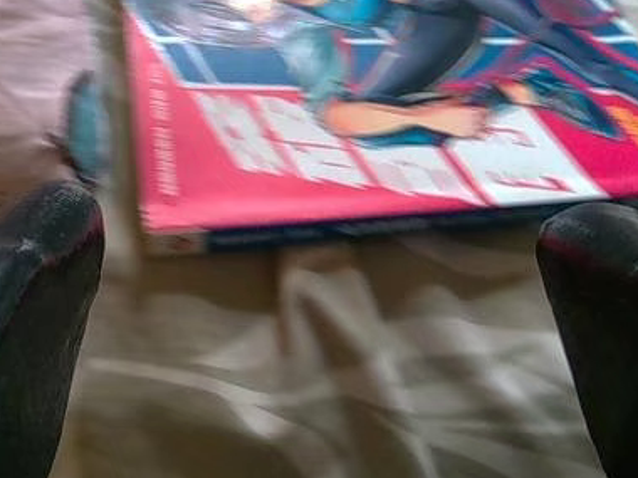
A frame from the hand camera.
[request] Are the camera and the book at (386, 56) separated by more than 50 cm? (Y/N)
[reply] N.
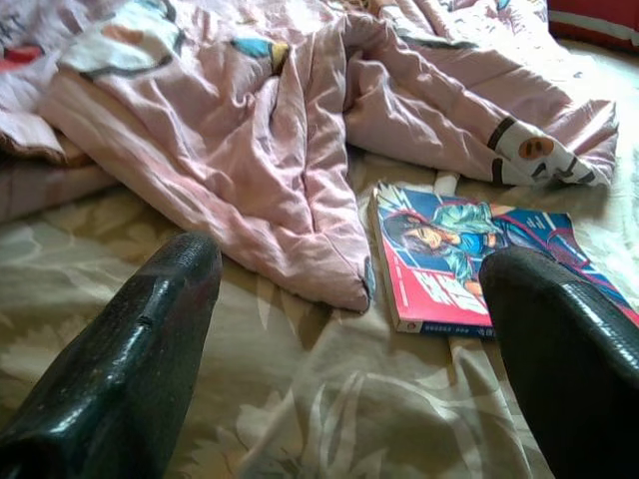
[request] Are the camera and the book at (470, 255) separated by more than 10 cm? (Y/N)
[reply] Y.
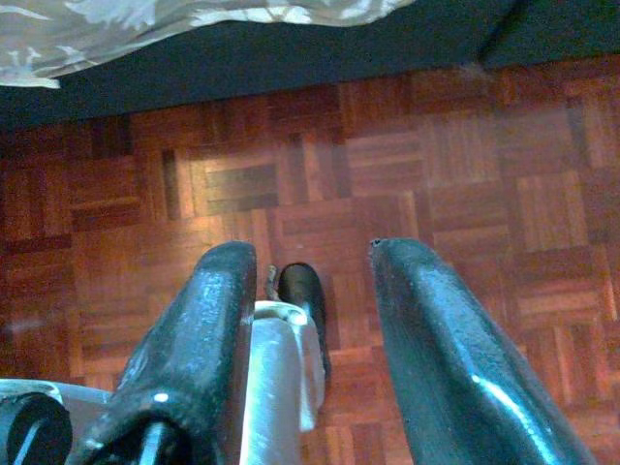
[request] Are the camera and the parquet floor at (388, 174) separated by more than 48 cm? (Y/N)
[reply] Y.
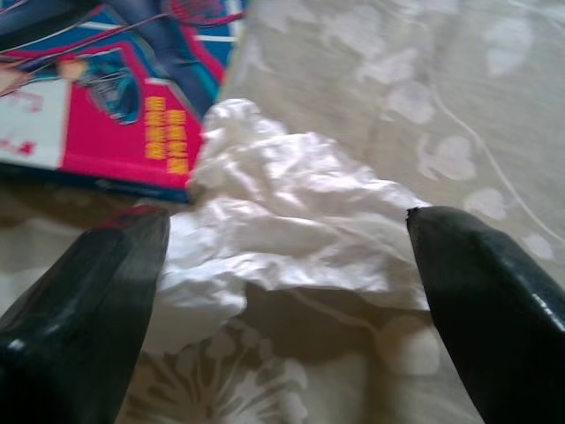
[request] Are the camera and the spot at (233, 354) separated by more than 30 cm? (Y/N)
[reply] N.
